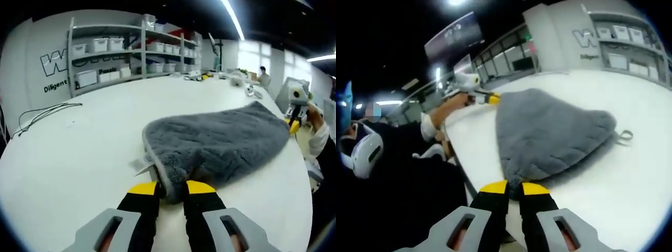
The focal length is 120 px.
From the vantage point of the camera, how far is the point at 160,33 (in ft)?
7.642

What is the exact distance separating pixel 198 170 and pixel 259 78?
4.080 meters

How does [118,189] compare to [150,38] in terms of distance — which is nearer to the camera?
[118,189]

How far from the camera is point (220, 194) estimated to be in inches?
4.49

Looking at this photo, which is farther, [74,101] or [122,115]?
[74,101]

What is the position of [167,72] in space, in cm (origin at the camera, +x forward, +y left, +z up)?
(315.3, 3.7, 152.5)

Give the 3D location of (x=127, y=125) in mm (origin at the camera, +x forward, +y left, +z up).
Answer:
(271, 97, 2)

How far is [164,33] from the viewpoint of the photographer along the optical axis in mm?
2358

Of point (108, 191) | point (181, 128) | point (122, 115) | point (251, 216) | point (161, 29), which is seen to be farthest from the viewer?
point (161, 29)

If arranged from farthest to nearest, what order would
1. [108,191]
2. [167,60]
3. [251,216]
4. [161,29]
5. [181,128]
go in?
[167,60]
[161,29]
[181,128]
[108,191]
[251,216]

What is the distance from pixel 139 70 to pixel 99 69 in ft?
3.588

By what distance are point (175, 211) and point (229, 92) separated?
27.82 inches

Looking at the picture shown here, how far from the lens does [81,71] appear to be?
178.7 cm

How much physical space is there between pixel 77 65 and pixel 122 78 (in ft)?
3.456

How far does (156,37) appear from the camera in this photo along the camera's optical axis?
8.570 feet

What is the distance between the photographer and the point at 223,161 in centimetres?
12.7

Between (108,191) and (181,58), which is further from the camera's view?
(181,58)

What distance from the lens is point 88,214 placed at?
0.084 m

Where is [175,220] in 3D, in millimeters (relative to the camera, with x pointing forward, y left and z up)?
(90, -7, -93)

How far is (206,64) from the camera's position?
15.899 ft

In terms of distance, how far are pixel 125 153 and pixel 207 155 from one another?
0.129 m

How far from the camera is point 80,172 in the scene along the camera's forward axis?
0.450ft

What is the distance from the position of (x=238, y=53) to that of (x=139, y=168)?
614.3cm
